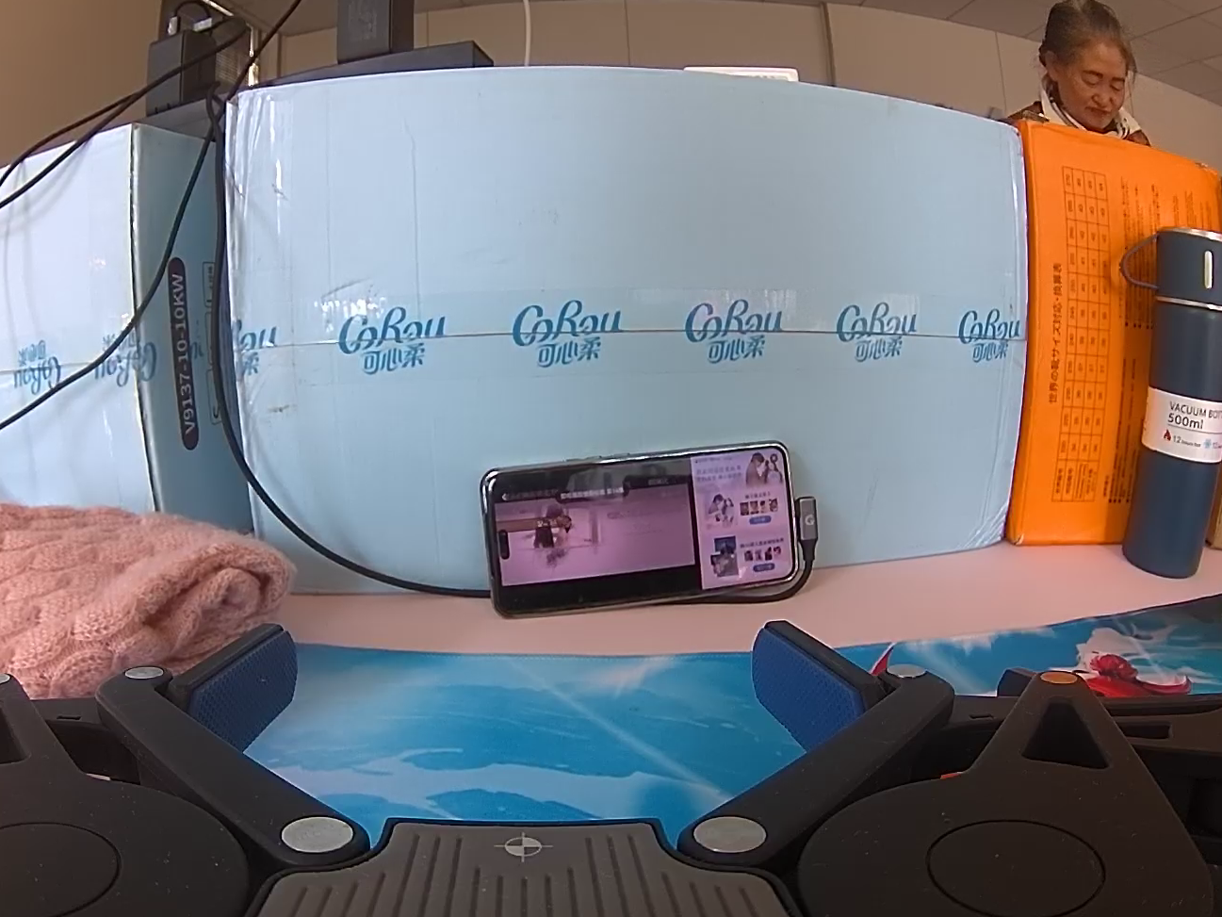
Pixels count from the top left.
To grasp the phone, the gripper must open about 7.7 centimetres.
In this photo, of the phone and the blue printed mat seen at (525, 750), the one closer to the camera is the blue printed mat.
